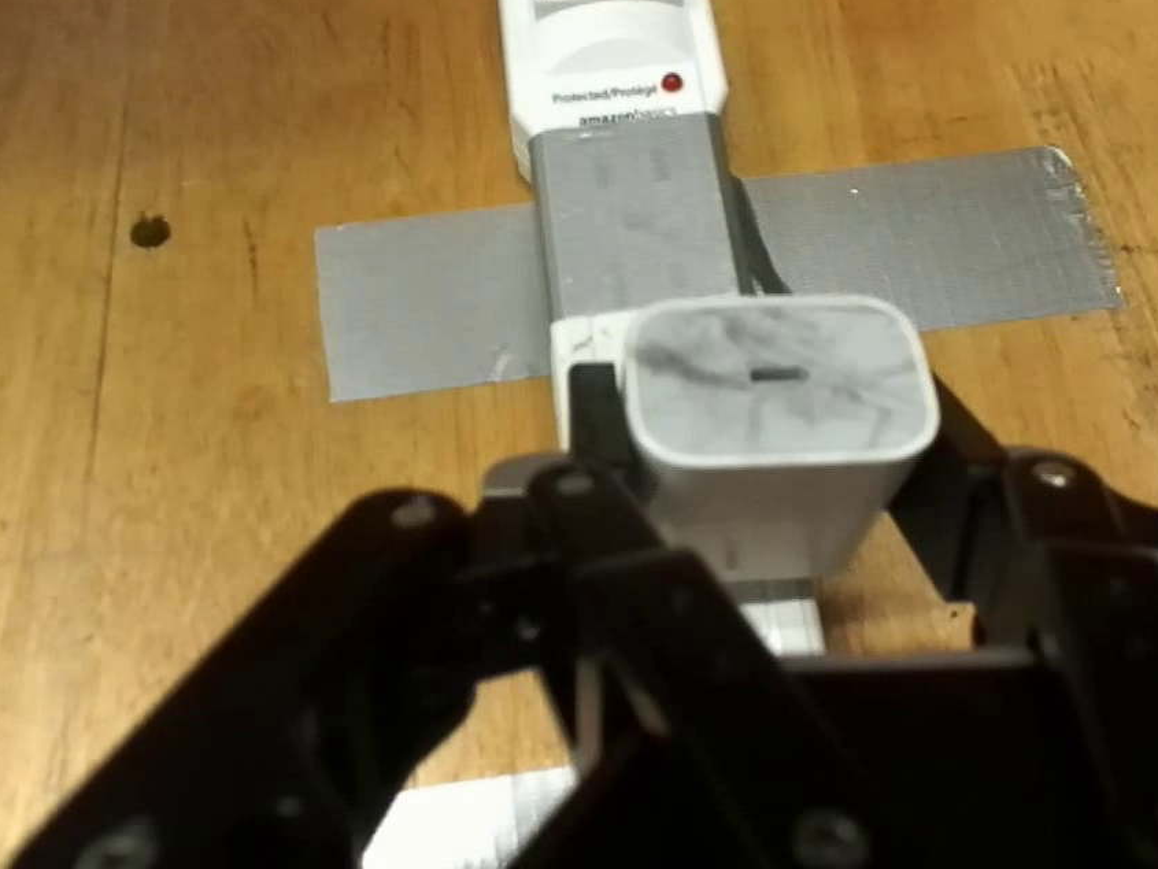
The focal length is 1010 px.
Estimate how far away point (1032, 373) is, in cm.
23.2
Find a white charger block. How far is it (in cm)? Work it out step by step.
Pixel: (779, 387)
Edge pixels: (635, 442), (935, 432)
Size in the image = √((935 - 635)² + (442 - 432)²) = 300 px
Actual size ≈ 4.1 cm
Depth = focal length × actual size / size in the image = 1010 × 4.1 / 300 = 13.8 cm
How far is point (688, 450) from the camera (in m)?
0.135
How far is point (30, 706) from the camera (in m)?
0.204
